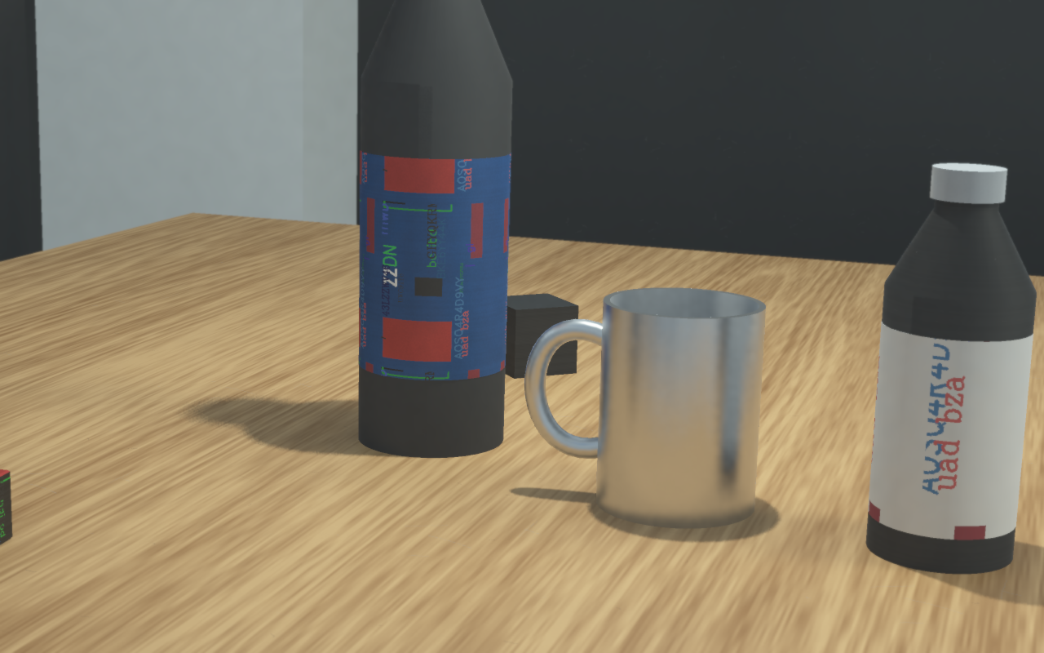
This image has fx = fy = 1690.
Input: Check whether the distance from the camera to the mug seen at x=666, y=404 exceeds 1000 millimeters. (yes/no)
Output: no
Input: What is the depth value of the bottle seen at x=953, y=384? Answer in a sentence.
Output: From the viewpoint of this photo, the bottle seen at x=953, y=384 is 685 millimeters away.
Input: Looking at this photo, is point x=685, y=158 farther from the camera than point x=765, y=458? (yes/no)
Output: yes
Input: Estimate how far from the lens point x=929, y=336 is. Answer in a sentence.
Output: The camera depth at point x=929, y=336 is 686 millimeters.
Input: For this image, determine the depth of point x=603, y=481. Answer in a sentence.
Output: By my estimate, point x=603, y=481 is 770 millimeters from the camera.
